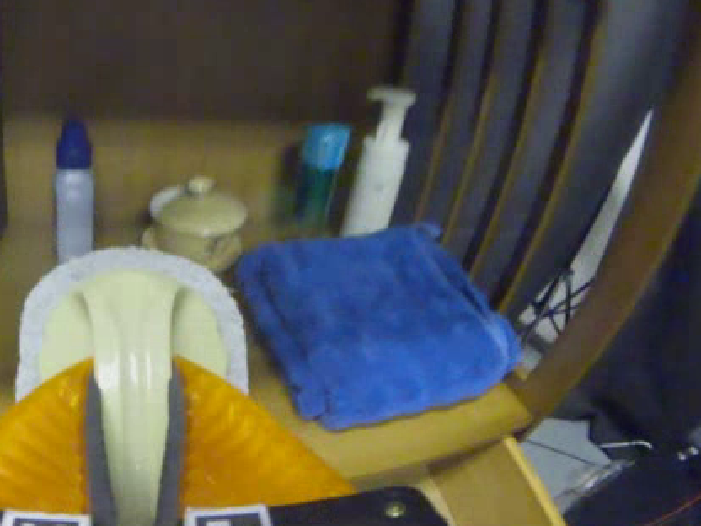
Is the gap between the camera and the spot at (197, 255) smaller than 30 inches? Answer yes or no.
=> yes
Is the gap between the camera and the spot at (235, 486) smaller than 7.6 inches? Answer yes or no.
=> yes
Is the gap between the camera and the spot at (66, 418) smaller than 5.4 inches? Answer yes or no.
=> yes
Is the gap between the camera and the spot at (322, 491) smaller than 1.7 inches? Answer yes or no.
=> no
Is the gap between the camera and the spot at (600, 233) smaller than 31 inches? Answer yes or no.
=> no
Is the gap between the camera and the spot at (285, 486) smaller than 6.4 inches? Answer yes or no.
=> yes
